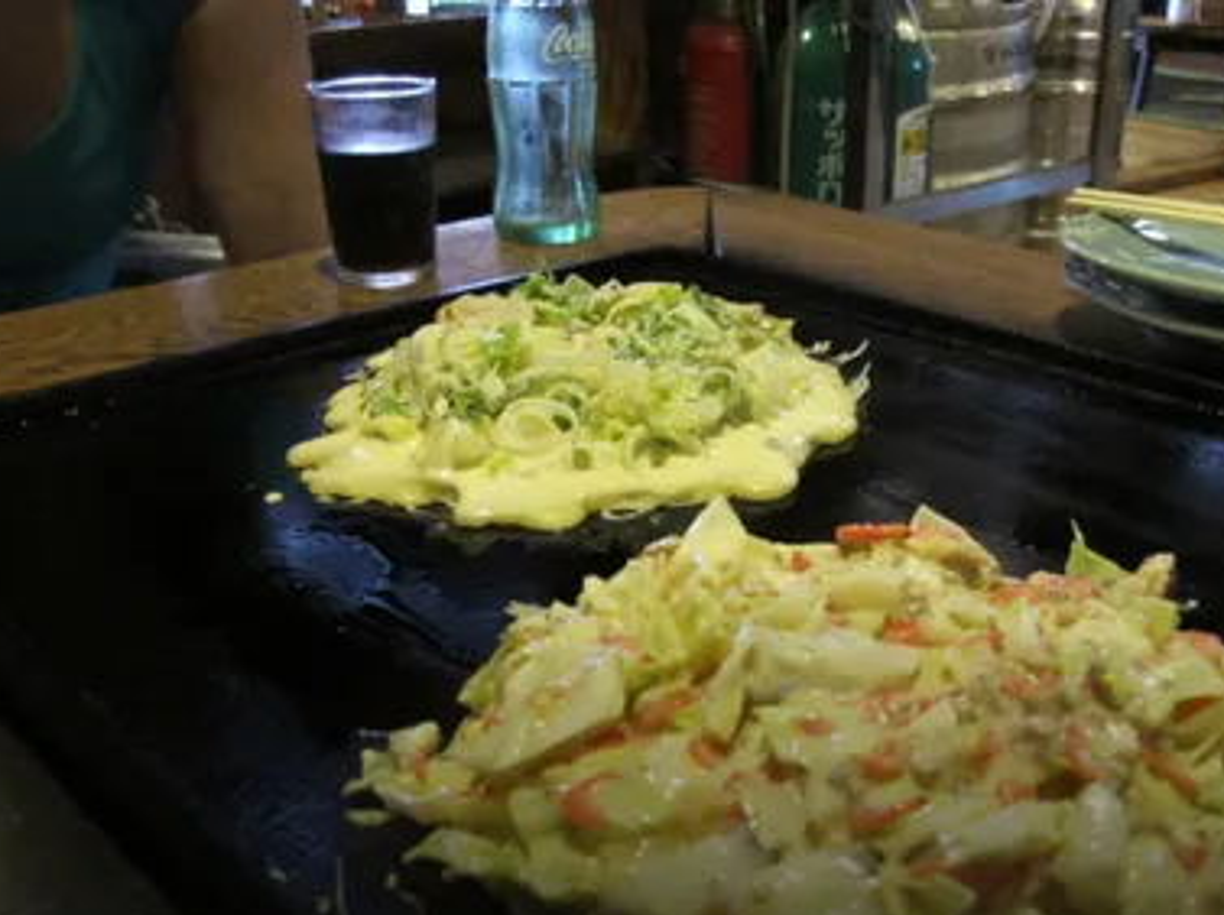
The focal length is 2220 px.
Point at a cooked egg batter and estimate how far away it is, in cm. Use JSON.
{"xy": [582, 407], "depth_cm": 85.8}
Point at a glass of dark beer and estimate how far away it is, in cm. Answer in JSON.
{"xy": [378, 176], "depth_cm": 95.9}
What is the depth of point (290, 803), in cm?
65.8
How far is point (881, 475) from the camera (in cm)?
83.2
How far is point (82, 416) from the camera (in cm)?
85.0
